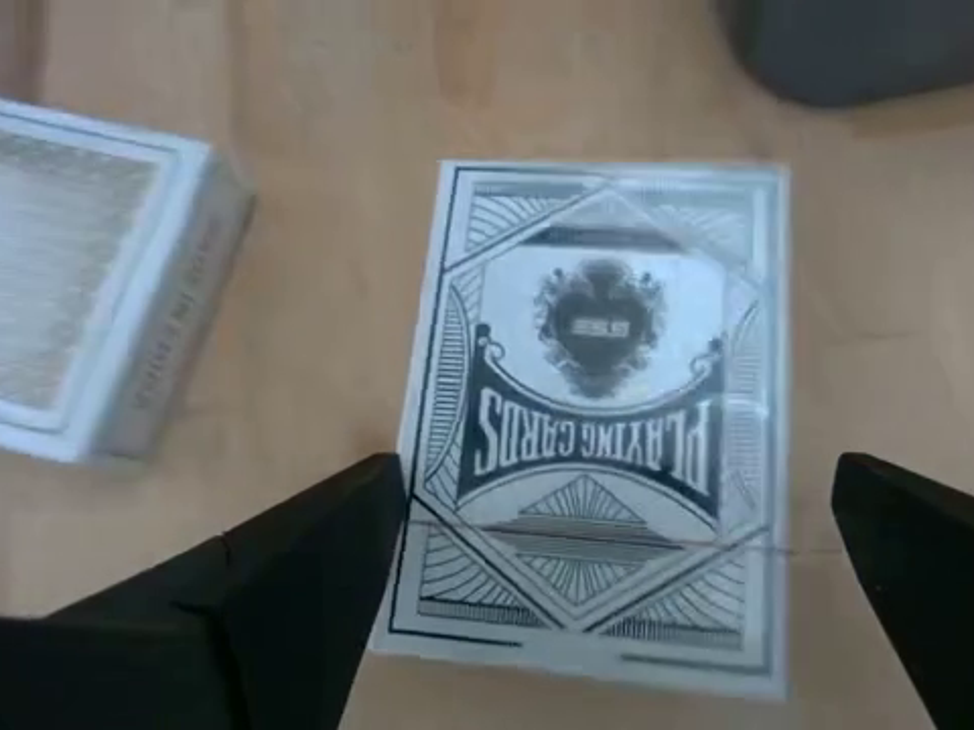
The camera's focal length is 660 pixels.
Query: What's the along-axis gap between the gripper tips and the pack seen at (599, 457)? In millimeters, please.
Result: That'd be 6 mm.
